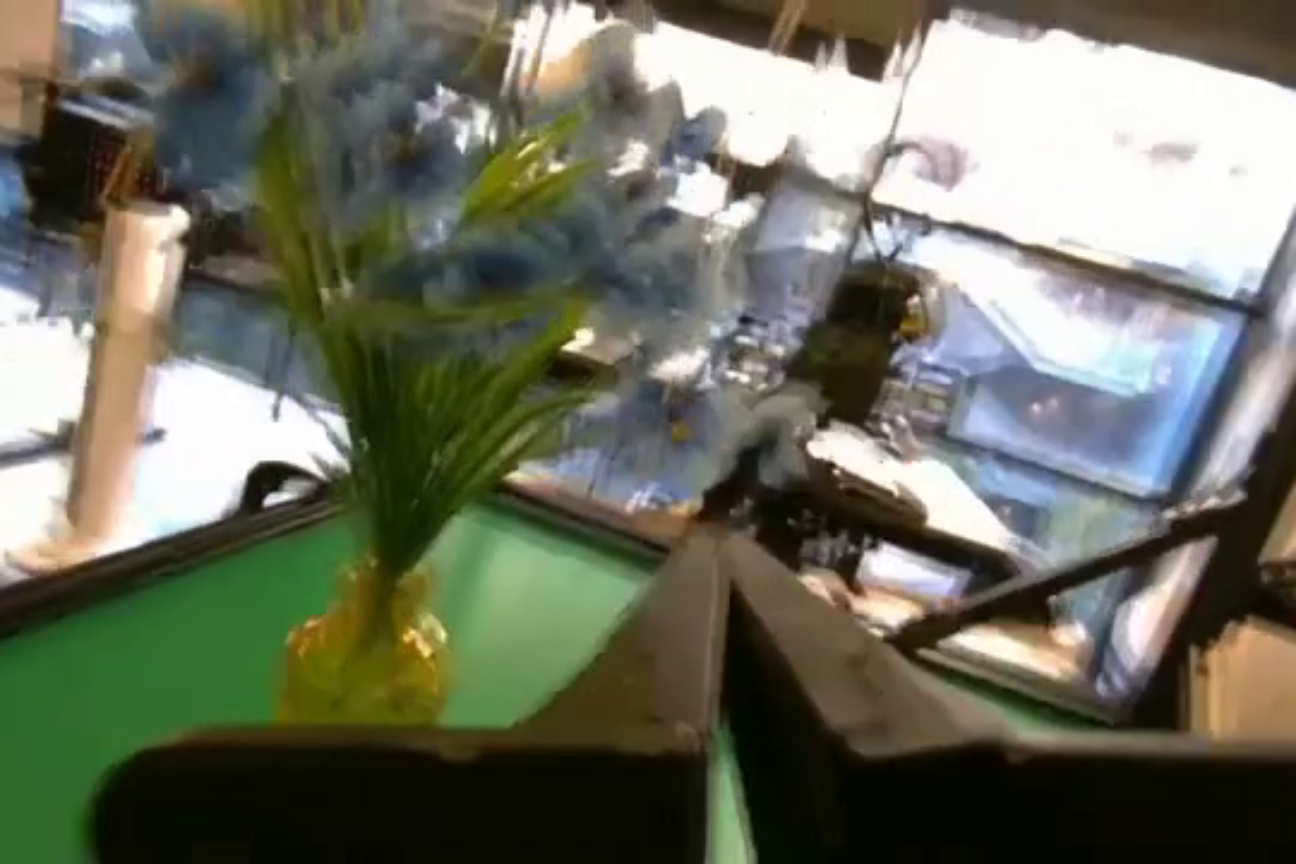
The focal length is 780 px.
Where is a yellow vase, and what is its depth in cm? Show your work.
Pixel: (370, 661)
Opposite edges: (286, 643), (445, 643)
Size in the image = 445 − 286 = 159 px
Physical size ≈ 6.0 cm
Depth = focal length × physical size / size in the image = 780 × 6.0 / 159 = 29.4 cm
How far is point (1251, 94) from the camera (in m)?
2.82
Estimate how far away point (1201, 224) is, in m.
2.96
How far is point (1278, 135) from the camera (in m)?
2.83
